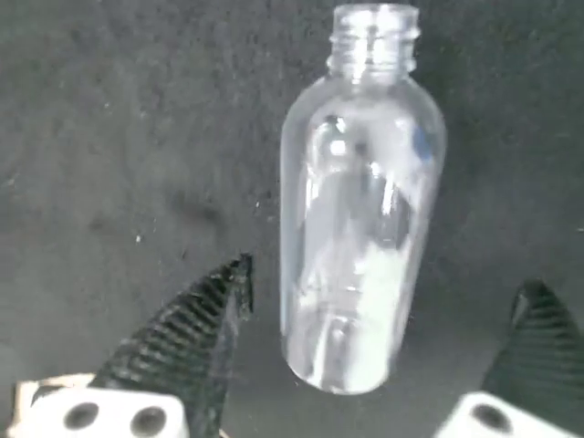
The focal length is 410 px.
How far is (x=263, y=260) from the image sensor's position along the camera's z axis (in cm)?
15.8

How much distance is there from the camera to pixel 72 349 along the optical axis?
0.198 metres

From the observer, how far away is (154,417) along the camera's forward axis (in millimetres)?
77

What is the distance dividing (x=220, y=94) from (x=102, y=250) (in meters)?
0.082

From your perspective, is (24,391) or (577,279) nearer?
(577,279)

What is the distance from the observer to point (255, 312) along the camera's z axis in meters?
0.172

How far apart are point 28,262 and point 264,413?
0.422ft

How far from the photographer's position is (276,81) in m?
0.124

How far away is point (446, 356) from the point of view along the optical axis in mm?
173

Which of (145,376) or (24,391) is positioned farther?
(24,391)

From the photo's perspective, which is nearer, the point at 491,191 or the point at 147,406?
the point at 147,406

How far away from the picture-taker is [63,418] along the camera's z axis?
73mm

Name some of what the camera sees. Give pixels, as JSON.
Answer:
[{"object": "uncapped bottle", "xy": [360, 210]}]

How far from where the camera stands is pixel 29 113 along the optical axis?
138 mm

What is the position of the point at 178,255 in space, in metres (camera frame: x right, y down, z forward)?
(-0.042, 0.016, 0.161)

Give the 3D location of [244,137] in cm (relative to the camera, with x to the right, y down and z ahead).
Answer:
(-1.4, -2.5, 13.4)

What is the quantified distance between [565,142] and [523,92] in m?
0.021
